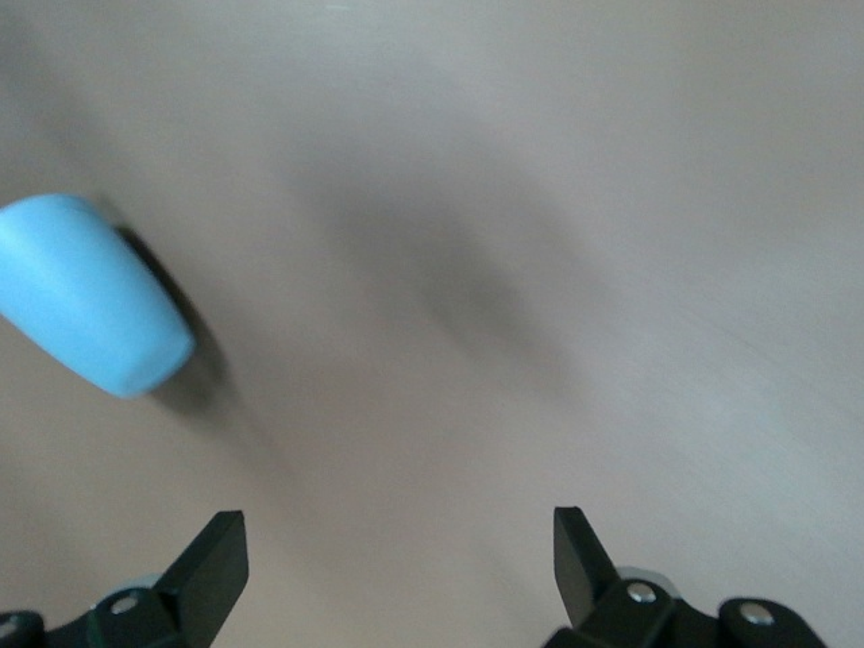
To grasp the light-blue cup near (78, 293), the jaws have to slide left.
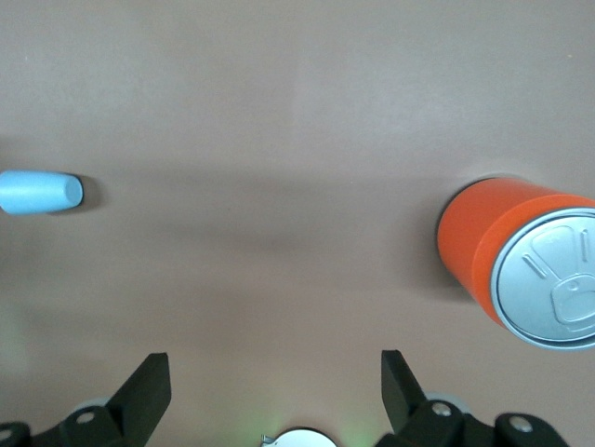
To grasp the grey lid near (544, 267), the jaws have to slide right.
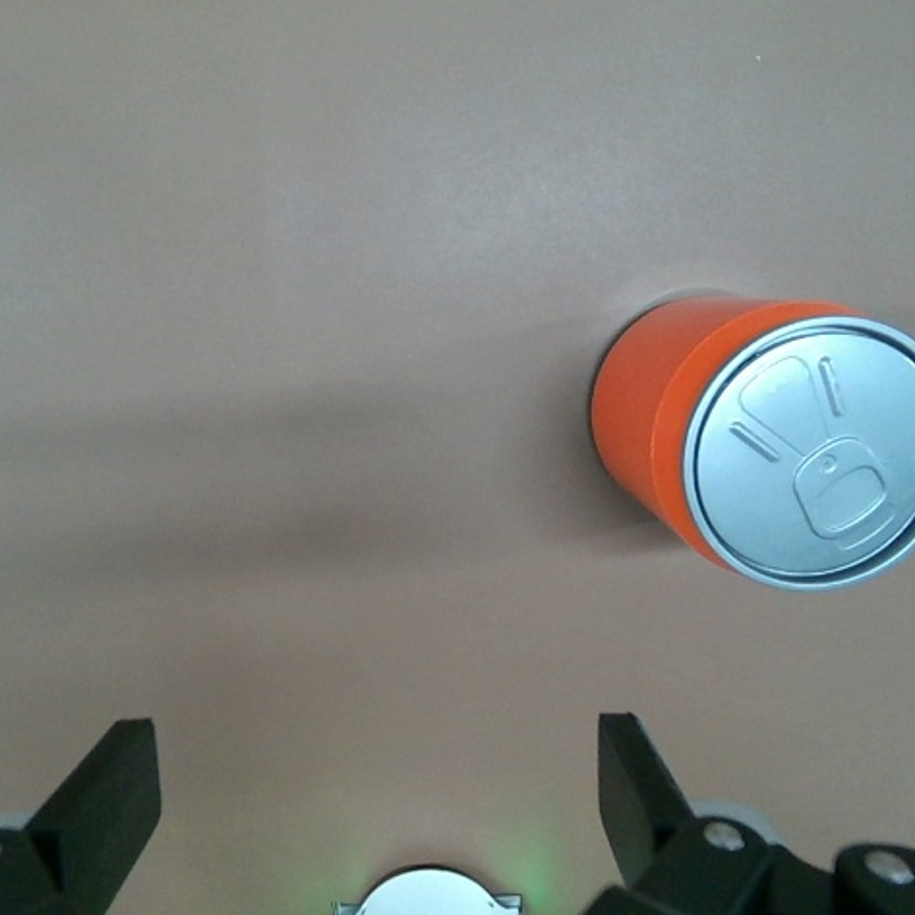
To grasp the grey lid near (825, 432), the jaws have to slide right.
